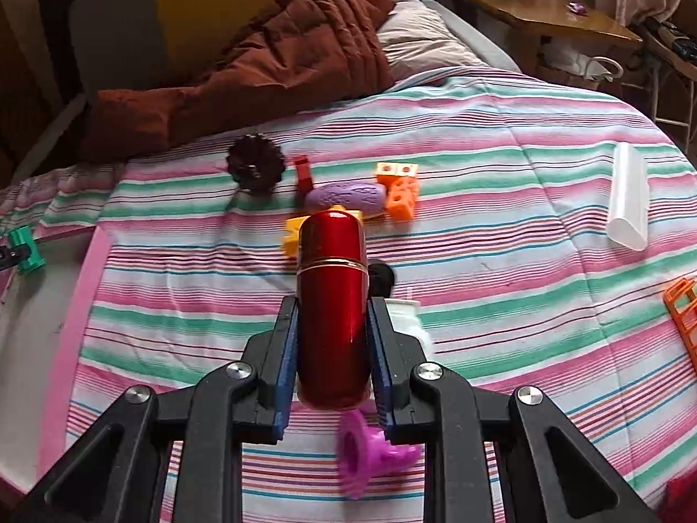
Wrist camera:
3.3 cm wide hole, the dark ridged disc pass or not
No
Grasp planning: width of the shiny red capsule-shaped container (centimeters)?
Roughly 2 cm
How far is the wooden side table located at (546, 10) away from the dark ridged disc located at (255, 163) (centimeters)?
Roughly 97 cm
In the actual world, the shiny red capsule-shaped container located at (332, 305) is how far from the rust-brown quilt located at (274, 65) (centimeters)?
Roughly 42 cm
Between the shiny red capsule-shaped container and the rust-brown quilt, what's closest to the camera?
The shiny red capsule-shaped container
